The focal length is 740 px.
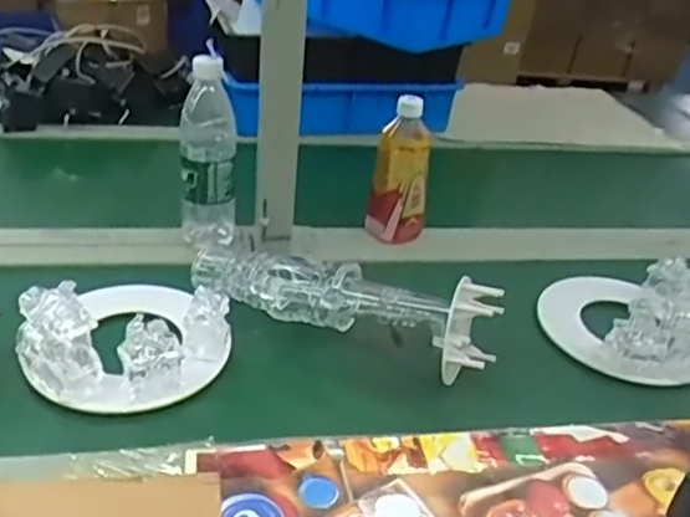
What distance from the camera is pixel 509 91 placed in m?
1.470

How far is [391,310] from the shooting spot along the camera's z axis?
29.21 inches

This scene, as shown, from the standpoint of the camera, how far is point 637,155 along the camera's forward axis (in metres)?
1.484

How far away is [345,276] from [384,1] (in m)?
0.563

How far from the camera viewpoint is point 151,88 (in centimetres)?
120.5

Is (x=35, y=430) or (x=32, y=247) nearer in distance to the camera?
(x=35, y=430)

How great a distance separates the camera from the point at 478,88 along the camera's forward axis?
135.9 centimetres

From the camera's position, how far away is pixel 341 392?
0.770 metres

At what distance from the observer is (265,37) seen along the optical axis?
78.8 centimetres

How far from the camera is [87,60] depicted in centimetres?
124.9

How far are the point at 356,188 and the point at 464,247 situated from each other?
0.469 m

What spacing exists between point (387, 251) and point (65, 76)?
0.582 meters

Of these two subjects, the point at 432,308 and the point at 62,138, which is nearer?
the point at 432,308

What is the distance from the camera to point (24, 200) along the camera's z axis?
4.050 feet

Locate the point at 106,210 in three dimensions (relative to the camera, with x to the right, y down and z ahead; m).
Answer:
(-0.406, -0.081, 1.254)

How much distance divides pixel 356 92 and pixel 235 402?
65.9cm

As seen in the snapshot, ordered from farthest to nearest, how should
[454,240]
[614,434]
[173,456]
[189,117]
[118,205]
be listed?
[118,205] > [454,240] > [189,117] > [614,434] > [173,456]

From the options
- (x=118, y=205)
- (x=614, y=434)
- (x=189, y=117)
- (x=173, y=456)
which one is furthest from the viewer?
(x=118, y=205)

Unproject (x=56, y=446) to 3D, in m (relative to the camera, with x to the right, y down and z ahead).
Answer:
(-0.272, 0.177, 0.693)

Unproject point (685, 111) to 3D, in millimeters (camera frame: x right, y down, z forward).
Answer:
(824, -356, 1783)

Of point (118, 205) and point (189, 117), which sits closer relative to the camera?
point (189, 117)

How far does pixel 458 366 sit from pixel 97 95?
0.768 metres

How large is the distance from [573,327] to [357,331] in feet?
0.778
